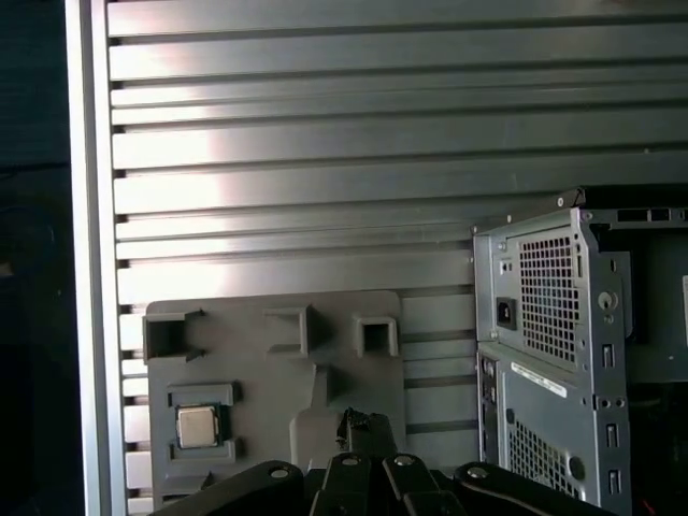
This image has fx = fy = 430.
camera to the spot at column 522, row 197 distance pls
The z-distance from the camera to the spot at column 522, row 197 is 37.9 centimeters.
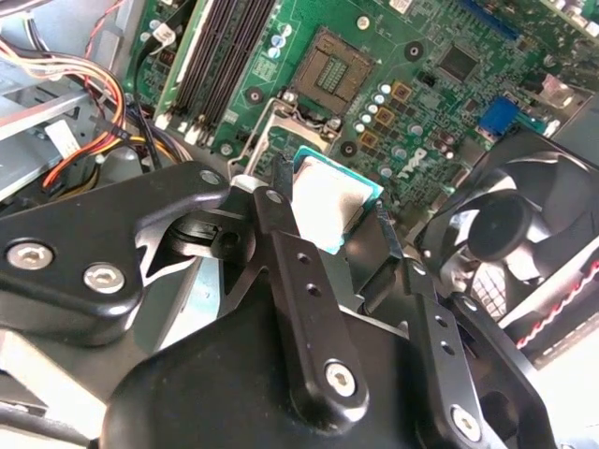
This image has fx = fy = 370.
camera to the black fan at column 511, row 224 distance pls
The z-distance from the camera to the black fan at column 511, row 224 is 17.4 centimeters.
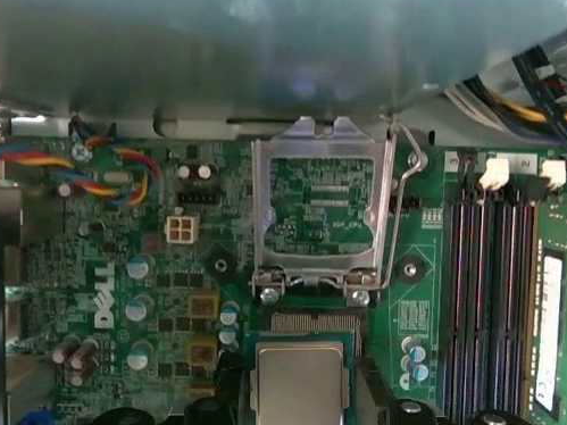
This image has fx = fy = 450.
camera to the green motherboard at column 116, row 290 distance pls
The z-distance from the camera to the green motherboard at column 116, row 290 is 17.9 centimeters.
